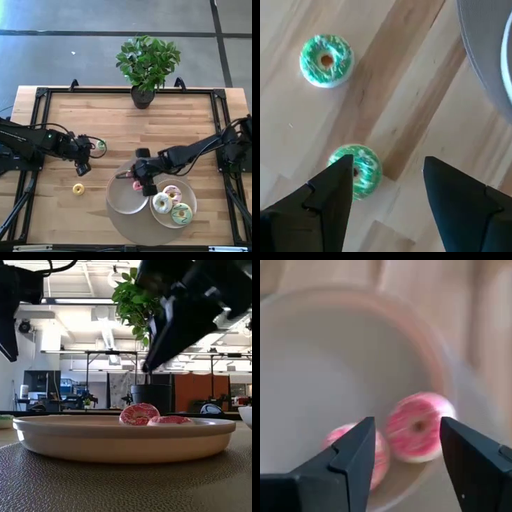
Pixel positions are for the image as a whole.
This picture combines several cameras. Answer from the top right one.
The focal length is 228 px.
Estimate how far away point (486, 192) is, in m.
0.071
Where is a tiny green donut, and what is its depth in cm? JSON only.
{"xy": [360, 169], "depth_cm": 20.9}
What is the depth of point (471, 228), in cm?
6.7
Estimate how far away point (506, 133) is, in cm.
23.3
